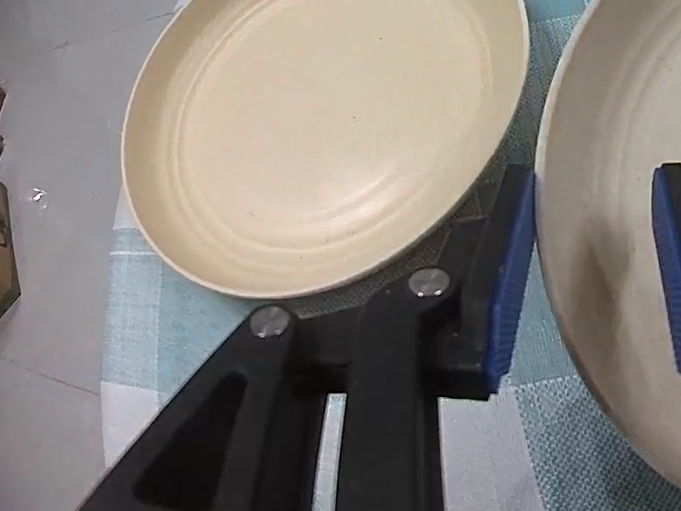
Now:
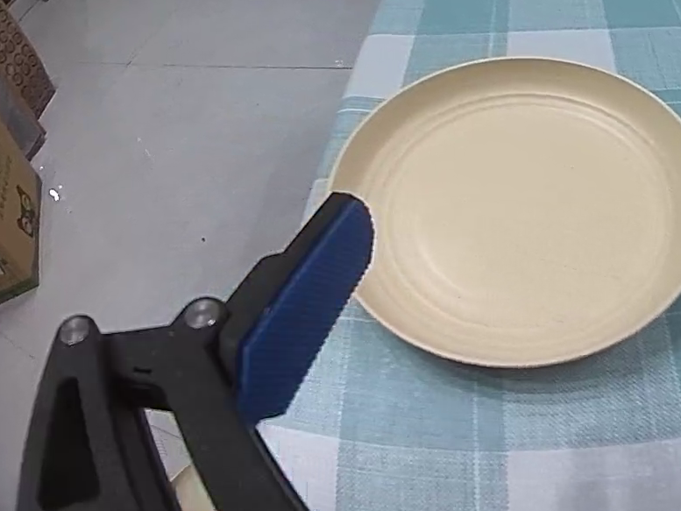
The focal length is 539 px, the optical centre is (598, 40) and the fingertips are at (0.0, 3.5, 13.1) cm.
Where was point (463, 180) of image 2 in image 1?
[264, 77]
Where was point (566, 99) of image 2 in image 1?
out of view
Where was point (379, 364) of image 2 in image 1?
[185, 306]
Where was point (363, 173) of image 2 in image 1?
[166, 92]
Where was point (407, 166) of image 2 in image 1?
[211, 74]
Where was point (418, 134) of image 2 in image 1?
[222, 35]
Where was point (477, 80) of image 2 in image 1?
out of view
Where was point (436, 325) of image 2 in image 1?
[233, 255]
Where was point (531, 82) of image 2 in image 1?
out of view
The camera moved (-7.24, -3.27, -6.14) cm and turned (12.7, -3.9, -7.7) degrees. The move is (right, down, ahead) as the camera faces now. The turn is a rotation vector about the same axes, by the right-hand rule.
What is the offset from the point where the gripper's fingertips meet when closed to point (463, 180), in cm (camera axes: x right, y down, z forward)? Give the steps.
Match in image 1: (264, 77)
Lens distortion: too large to triangulate
Estimated depth ≈ 28.6 cm
Right of the camera ≈ -7.5 cm
Down from the camera ≈ 7.8 cm
From the fingertips = (right, down, depth) - fingertips = (-7.5, 7.8, 28.6) - (0.0, 3.5, 13.1) = (-7.5, 4.3, 15.5) cm
Between the fingers? no
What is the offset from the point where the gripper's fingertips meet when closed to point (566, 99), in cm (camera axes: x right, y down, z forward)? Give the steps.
Match in image 1: out of view, so can't triangulate
Estimated depth ≈ 33.3 cm
Right of the camera = (x - centre x) × depth / focal length = (566 - 598) × 33.3 / 539 = -2.0 cm
Down from the camera = (y - centre y) × depth / focal length = (99 - 40) × 33.3 / 539 = 3.6 cm
From the fingertips = (right, down, depth) - fingertips = (-2.0, 3.6, 33.3) - (0.0, 3.5, 13.1) = (-2.0, 0.1, 20.2) cm
Between the fingers? no
